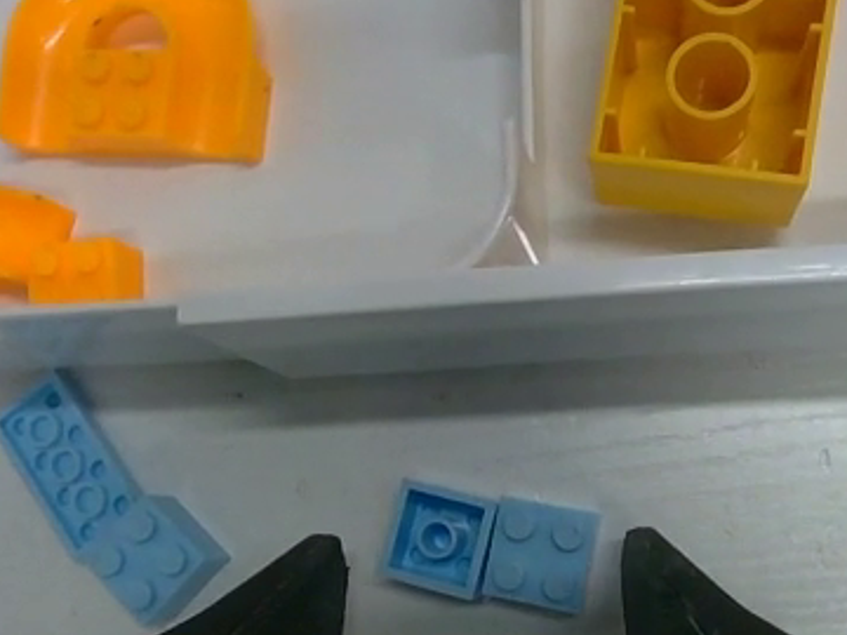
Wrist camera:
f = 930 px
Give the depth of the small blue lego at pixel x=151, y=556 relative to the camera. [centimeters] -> I'd estimate 15.5 cm.
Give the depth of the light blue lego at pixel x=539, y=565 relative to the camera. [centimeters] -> I'd estimate 14.6 cm.
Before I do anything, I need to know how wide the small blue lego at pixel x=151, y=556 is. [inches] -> Something like 0.7 in.
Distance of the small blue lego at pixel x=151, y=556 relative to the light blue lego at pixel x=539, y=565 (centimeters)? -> About 6.5 cm apart.
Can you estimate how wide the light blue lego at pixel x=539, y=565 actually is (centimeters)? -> Maybe 1.6 cm.
